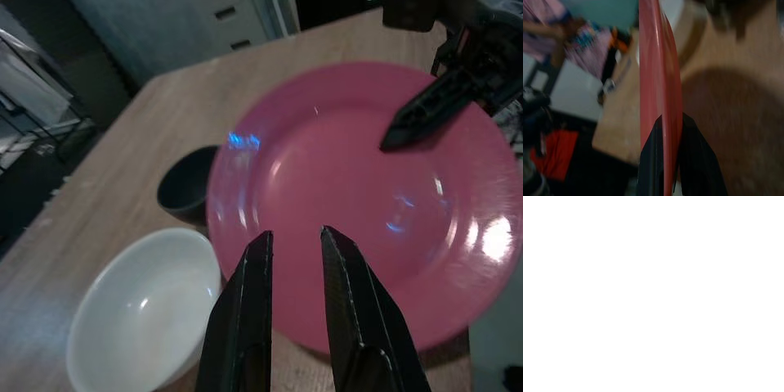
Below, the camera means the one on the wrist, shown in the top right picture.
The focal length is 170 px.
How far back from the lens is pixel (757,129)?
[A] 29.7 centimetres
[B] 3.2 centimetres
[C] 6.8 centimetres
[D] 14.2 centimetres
D

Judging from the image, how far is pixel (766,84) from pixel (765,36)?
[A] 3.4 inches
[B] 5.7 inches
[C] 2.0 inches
C

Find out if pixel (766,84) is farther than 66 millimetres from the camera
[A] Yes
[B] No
A

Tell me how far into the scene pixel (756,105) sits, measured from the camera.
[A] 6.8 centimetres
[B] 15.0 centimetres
B

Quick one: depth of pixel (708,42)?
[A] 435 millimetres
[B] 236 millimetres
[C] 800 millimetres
B

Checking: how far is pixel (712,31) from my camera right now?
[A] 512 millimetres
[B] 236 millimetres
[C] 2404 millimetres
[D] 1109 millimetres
B

